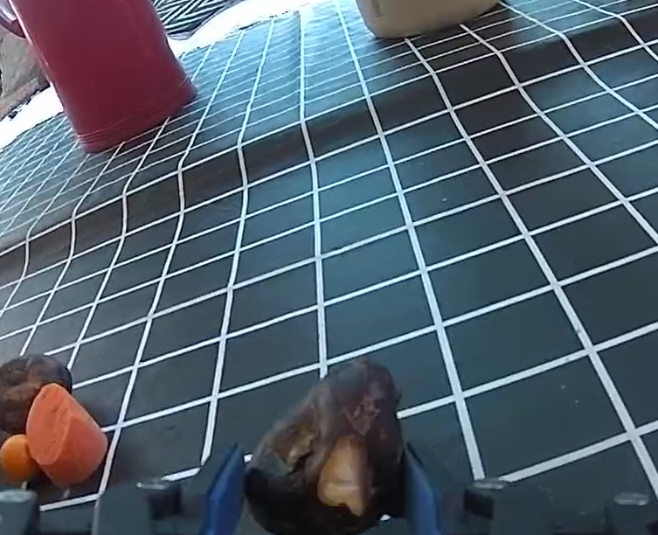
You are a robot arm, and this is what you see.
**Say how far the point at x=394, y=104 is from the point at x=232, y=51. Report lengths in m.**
0.453

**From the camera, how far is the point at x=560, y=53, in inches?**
15.7

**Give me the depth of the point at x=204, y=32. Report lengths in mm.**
1543

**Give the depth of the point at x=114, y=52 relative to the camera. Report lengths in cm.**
58.4

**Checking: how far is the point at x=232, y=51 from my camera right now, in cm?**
80.4

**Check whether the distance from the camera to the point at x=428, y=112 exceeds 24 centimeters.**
Yes.

